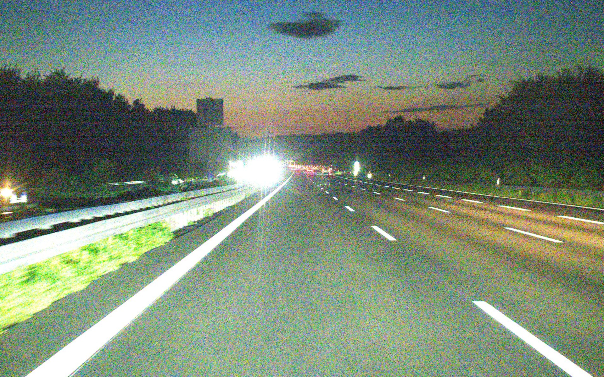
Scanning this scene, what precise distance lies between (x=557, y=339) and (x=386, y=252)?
10775mm

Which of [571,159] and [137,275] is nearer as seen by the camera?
[137,275]

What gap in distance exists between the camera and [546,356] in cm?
913

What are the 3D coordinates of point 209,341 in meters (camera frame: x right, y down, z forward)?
(-0.82, 1.41, 9.70)

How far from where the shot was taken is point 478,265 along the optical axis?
17724 millimetres

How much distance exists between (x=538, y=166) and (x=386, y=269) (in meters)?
64.4

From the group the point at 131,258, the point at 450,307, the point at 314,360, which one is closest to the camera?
the point at 314,360

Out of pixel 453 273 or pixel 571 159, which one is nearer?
pixel 453 273

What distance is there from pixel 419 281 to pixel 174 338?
5963 millimetres

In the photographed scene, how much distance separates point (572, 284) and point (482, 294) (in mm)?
1805

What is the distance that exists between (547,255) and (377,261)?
3.77 metres

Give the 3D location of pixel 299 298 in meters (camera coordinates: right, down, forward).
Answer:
(-0.01, 1.36, 12.93)

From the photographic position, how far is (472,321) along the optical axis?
1113 centimetres

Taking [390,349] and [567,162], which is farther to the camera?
[567,162]

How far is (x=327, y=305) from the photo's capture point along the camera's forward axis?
40.4ft

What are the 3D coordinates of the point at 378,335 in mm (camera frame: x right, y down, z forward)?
(749, 1421, 10231)

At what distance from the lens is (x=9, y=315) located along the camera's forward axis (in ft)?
34.1

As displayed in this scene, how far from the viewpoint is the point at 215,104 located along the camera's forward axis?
57.1m

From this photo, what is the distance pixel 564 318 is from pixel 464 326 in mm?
1346

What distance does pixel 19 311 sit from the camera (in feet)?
35.6

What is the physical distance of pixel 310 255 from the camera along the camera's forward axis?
19627mm

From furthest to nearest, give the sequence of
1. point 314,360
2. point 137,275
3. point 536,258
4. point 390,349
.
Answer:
1. point 536,258
2. point 137,275
3. point 390,349
4. point 314,360

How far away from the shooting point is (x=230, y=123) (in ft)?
187
